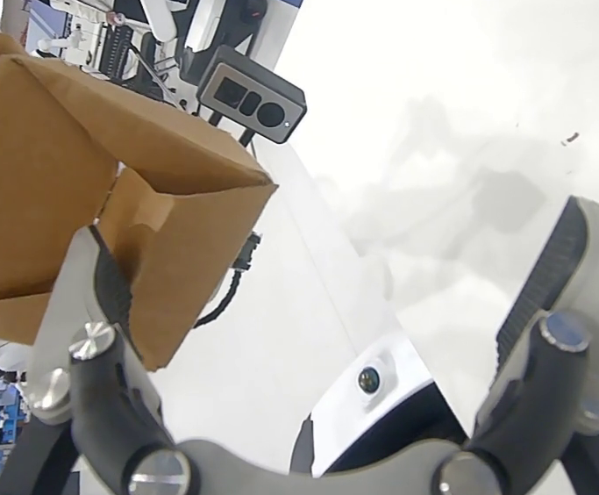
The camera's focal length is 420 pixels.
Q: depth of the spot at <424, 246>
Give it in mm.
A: The spot at <424, 246> sits about 362 mm away.
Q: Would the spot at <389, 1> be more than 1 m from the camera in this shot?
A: No.
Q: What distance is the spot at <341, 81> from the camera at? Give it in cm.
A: 48.5 cm.
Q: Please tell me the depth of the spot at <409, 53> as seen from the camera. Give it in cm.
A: Estimated at 39.5 cm.
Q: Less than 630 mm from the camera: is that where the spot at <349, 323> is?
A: No.
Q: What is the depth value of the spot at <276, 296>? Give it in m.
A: Estimated at 2.015 m.
